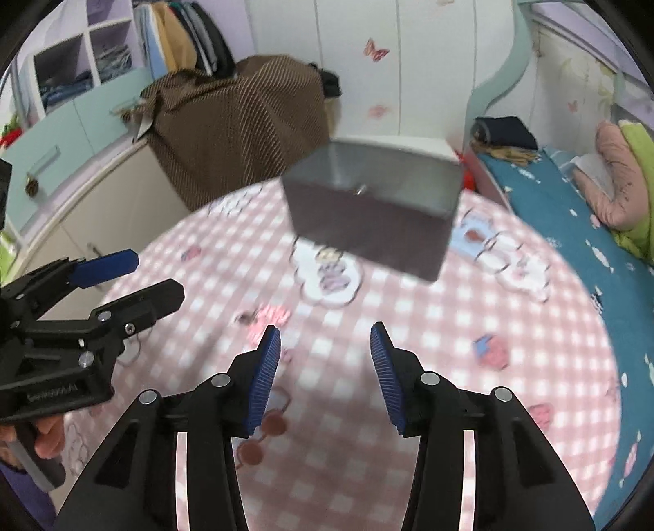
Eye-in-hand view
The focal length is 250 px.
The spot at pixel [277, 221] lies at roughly 0.274 metres from the camera.
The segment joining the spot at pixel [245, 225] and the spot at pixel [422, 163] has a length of 0.201 metres.
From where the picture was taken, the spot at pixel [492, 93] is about 0.849 metres away.
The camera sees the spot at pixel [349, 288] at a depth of 0.203 metres.
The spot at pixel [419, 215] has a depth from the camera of 0.155 metres.
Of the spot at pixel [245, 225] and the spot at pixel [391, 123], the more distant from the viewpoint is the spot at pixel [391, 123].
